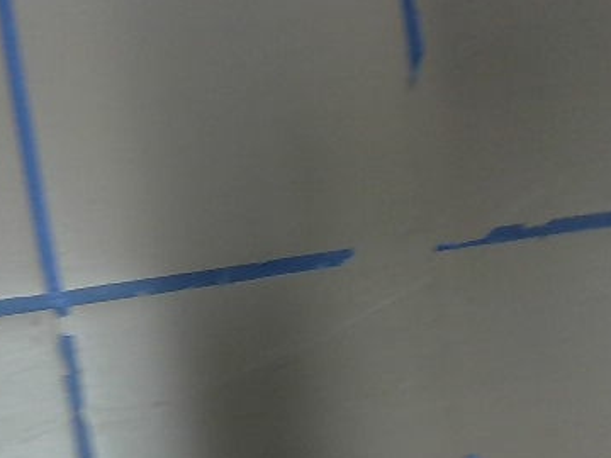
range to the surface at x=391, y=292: 50.3 centimeters
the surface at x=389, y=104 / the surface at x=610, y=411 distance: 24.6 centimeters
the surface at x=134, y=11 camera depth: 47.4 centimeters
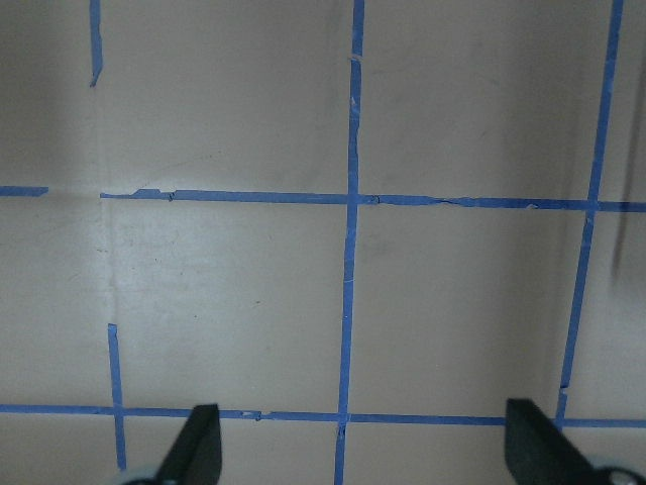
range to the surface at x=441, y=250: 47.7 centimeters
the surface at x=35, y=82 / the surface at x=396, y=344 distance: 44.0 centimeters
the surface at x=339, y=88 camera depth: 44.5 centimeters
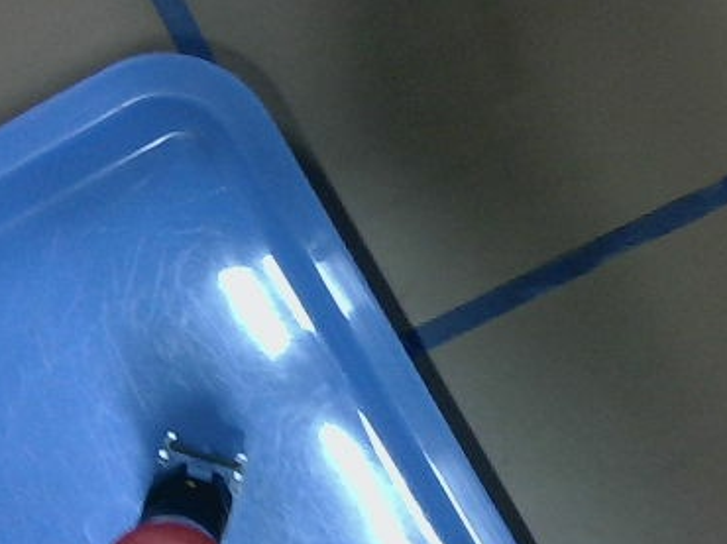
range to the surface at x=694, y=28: 29.4 centimeters
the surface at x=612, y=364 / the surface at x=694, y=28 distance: 11.4 centimeters
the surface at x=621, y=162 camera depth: 30.0 centimeters
